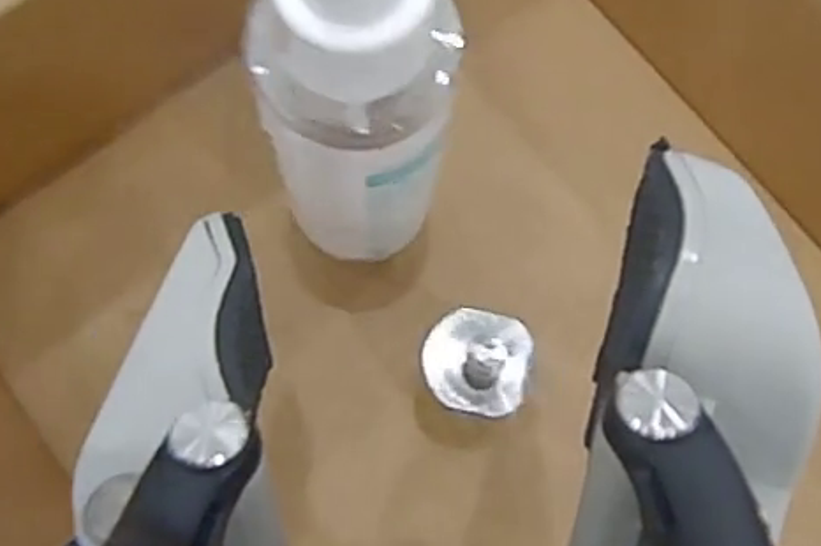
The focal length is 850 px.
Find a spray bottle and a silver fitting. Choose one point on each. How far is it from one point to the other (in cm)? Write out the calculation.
Spray bottle: at (356, 81), depth ≈ 14.0 cm
Silver fitting: at (478, 360), depth ≈ 18.5 cm
Offset across the image ≈ 5.8 cm
Depth offset = 18.5 − 14.0 = 4.5 cm
Distance = √(offset across the image² + depth offset²) = √(5.8² + 4.5²) = 7.3 cm
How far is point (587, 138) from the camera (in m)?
0.252
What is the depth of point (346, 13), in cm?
12.7
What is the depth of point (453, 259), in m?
0.239
